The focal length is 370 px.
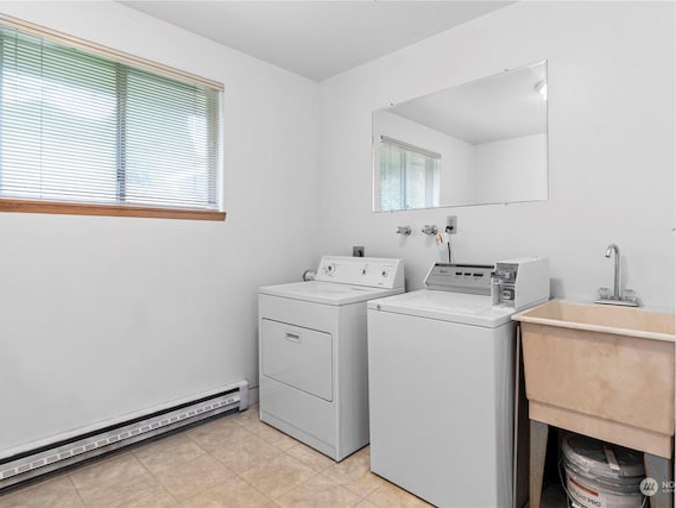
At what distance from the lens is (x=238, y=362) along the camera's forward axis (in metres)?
2.65

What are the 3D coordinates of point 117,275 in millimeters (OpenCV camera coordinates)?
(-1245, 120, 2122)

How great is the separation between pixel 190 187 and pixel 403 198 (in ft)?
4.73

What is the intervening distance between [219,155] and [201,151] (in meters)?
0.12

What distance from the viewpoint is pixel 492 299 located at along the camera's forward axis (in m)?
1.68

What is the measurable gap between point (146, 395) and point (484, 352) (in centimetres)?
194

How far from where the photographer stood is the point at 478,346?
1465mm

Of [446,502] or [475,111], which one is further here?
[475,111]

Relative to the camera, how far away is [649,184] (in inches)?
63.9

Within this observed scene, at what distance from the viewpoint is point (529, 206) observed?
199 cm

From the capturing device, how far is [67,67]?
1.99m

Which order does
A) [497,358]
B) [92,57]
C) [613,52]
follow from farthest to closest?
1. [92,57]
2. [613,52]
3. [497,358]

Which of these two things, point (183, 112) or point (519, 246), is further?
point (183, 112)

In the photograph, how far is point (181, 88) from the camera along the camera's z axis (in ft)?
8.00

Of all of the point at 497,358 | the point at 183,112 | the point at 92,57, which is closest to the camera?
the point at 497,358

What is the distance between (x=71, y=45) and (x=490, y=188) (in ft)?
7.89

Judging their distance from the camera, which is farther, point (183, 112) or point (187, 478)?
point (183, 112)

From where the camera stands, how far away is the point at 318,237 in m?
3.17

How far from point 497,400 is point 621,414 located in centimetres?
40

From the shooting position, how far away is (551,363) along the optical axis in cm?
140

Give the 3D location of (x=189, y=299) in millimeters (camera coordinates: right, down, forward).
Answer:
(-957, 291, 2415)

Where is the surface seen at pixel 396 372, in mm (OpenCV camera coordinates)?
(278, 565, 1752)

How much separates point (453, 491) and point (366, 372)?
715 millimetres
